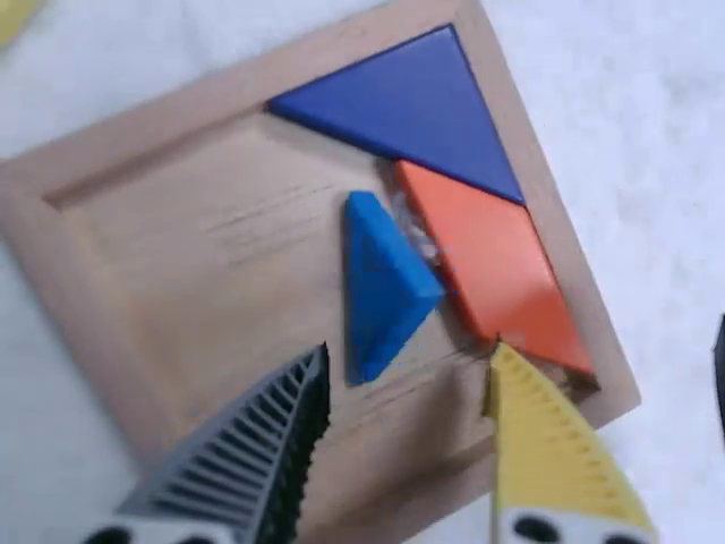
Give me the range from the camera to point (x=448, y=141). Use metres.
0.125 m
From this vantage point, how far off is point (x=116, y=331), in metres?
0.120 m
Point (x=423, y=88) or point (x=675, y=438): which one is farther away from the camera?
point (x=675, y=438)
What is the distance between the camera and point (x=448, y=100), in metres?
0.125 m
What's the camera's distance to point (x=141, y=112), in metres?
0.112 m
